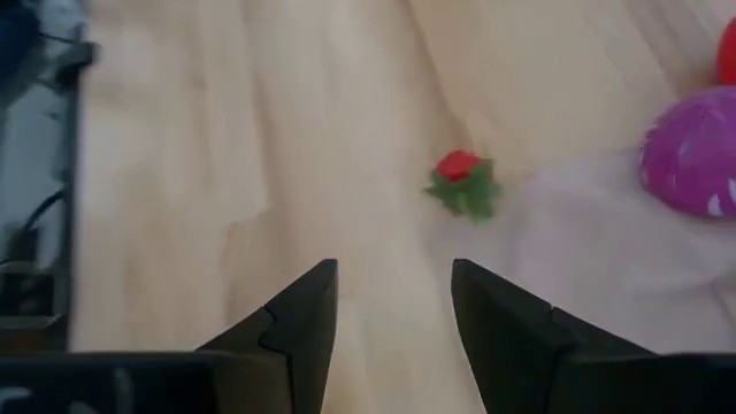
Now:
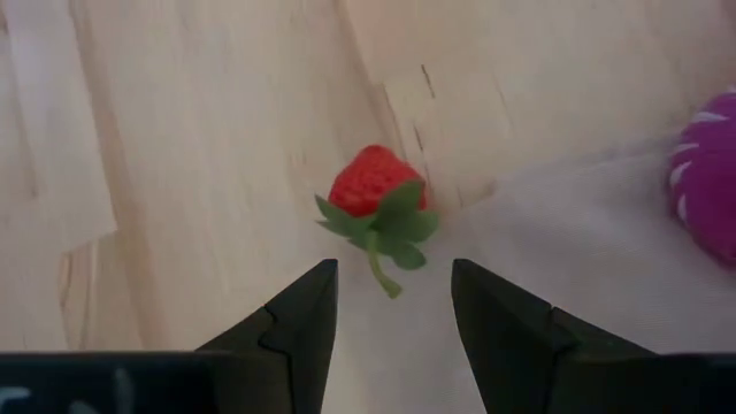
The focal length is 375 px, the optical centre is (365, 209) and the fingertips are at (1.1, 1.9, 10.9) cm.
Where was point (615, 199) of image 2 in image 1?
[610, 180]
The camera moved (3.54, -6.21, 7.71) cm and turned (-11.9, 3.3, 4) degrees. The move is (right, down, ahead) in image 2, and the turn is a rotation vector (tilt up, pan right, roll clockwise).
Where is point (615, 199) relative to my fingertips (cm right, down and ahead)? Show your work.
Match in image 1: (610, 180)
Lens distortion: small
With the camera's turn undone = (610, 180) rotated by (11.9, -3.3, -4) degrees = (584, 85)
Disparity in y = 85 - 199 = -114 px
Pixels from centre = 85 - 209 = -124 px
Depth = (focal length * move down - pixels from centre * move ahead) / disparity = (375 * (-6.21) - (-124) * 7.71) / (-114) = (-2328.75 - (-956.04)) / (-114) = -1372.71 / (-114) = 12.0 cm
Right of the camera = (x - centre x) * depth / focal length = (615 - 365) * 12.0 / 375 = 8.0 cm
Down from the camera = (y - centre y) * depth / focal length = (199 - 209) * 12.0 / 375 = -0.3 cm
Offset = (right, down, depth) - fingertips = (8.0, -0.3, 12.0) - (1.1, 1.9, 10.9) = (6.9, -2.2, 1.1) cm
Would the fingertips close on that exact spot? no
